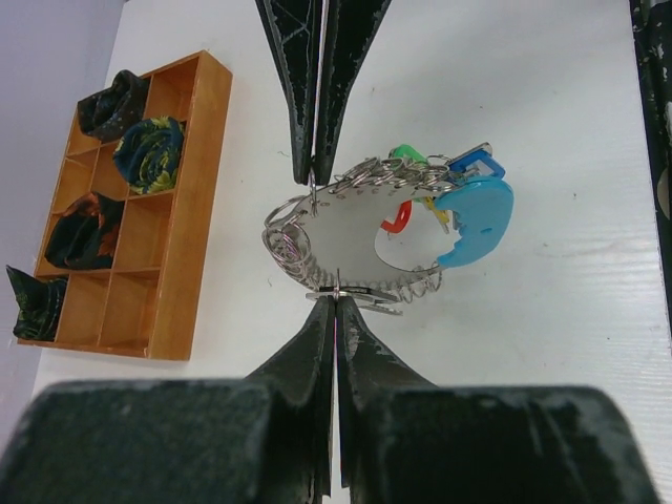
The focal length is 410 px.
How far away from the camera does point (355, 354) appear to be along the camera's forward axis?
9.1 centimetres

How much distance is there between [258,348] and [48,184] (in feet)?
1.510

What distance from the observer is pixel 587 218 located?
27.7cm

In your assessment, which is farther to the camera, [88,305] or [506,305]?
[88,305]

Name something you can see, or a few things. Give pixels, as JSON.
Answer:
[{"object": "keyring", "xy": [356, 181]}]

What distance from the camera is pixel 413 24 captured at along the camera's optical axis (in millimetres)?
388

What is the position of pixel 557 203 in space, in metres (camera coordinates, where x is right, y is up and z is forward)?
(0.152, 0.034, 0.288)

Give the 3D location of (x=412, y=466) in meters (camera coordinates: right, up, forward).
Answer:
(0.005, -0.016, 0.030)

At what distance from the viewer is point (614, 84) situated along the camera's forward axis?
28.9 centimetres

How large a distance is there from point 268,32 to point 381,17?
31mm

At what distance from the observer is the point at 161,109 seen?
1.673 feet

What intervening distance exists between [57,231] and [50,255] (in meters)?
0.029

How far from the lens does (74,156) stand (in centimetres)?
56.1

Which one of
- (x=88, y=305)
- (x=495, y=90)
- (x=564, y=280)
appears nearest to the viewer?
(x=564, y=280)

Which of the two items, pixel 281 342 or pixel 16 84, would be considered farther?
pixel 16 84

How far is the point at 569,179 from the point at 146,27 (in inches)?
26.26

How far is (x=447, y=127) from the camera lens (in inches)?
13.54

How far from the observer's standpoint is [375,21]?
0.107m
